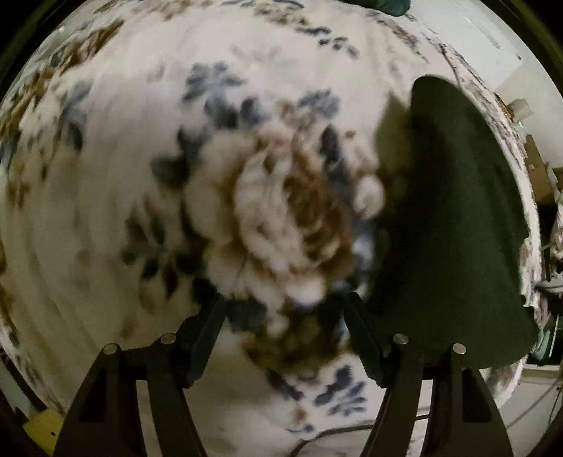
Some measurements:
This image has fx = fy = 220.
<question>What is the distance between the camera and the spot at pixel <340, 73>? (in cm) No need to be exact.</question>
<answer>16 cm</answer>
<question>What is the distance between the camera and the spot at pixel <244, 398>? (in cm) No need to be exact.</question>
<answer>10 cm</answer>
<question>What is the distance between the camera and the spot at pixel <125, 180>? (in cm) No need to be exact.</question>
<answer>10 cm</answer>
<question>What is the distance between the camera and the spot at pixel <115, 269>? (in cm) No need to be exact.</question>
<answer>9 cm</answer>
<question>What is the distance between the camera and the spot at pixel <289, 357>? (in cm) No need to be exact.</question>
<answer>11 cm</answer>
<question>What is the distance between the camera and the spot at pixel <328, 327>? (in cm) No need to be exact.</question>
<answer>12 cm</answer>
